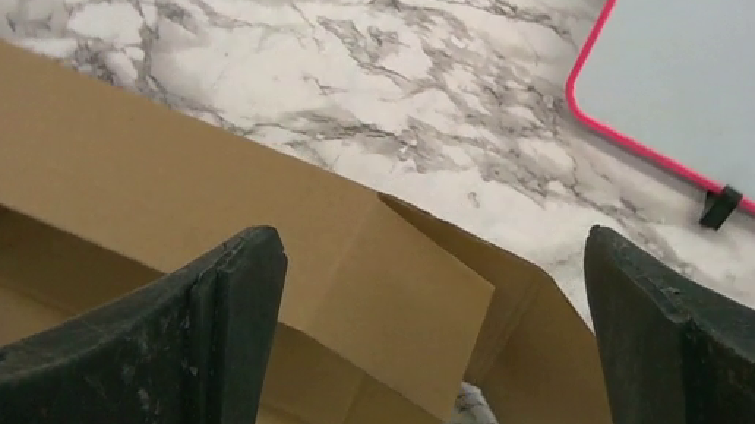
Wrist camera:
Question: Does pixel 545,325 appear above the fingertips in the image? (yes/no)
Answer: No.

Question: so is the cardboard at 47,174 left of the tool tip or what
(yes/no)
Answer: Yes.

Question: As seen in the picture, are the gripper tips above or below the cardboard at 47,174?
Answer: Below.

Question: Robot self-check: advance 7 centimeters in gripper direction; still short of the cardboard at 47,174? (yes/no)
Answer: No.

